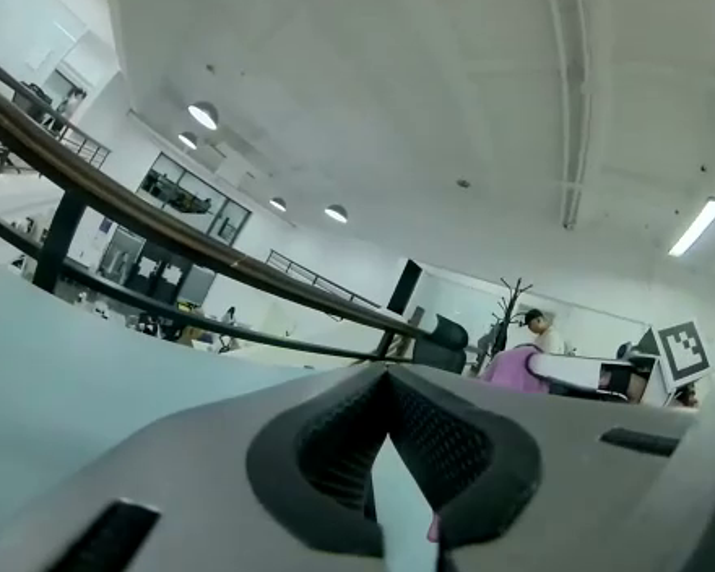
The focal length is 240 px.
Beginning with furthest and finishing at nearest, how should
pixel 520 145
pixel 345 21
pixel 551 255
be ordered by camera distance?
pixel 551 255 → pixel 520 145 → pixel 345 21

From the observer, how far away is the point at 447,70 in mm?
1795

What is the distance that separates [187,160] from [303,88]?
3591mm

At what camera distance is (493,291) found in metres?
4.27

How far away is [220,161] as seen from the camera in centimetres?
481.5

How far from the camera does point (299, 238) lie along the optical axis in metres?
6.20

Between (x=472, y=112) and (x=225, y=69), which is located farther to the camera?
(x=225, y=69)

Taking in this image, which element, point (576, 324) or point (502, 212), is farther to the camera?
point (502, 212)

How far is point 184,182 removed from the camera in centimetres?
504.7

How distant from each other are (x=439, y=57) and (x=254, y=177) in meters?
4.96

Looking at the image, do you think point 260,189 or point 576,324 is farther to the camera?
point 260,189

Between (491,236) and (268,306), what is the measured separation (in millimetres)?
5225

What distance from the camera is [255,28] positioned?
194.7cm

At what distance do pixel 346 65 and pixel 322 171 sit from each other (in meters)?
2.49

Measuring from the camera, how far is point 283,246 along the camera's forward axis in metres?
6.30

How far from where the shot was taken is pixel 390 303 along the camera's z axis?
16.112ft

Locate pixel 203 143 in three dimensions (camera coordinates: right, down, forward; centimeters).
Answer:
(-340.5, -286.1, 434.2)

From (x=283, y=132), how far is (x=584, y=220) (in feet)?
17.35

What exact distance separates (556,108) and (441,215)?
2.59 m

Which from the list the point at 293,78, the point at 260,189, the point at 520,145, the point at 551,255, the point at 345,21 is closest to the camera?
the point at 345,21

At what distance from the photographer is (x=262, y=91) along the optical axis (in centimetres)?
304.4

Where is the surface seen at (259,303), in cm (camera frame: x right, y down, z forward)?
(-245.4, 47.0, 612.9)

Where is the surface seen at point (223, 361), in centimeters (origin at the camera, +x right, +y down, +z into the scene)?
(-35.7, 21.0, 63.5)
